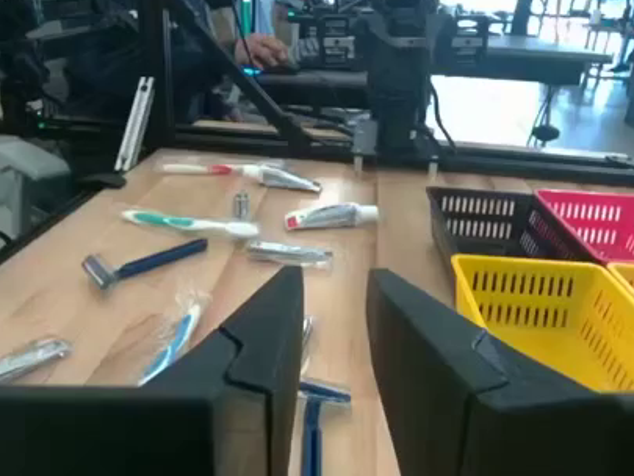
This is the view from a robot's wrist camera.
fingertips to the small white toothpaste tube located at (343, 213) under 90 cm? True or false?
True.
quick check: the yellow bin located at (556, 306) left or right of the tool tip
Right.
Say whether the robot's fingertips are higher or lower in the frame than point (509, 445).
Higher.
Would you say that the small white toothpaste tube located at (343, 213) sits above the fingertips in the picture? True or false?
True.
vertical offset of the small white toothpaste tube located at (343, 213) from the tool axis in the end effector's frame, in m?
0.151 m down.
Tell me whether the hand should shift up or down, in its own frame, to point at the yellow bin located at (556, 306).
Down.
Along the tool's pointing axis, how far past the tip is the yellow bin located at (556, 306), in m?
0.228 m.
